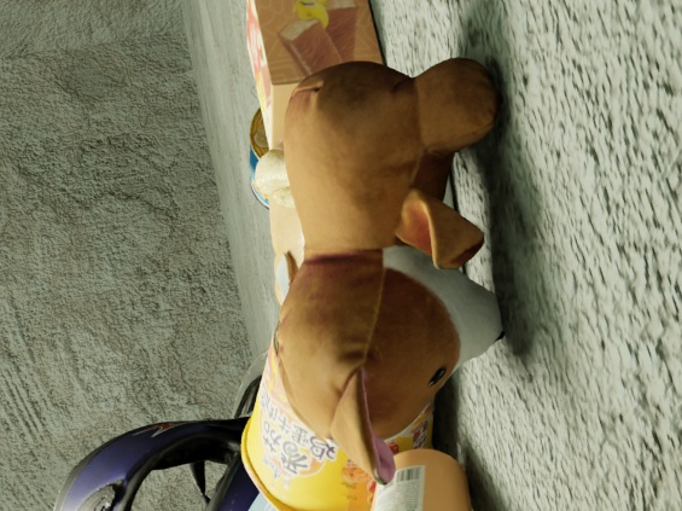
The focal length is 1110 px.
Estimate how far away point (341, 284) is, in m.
0.489
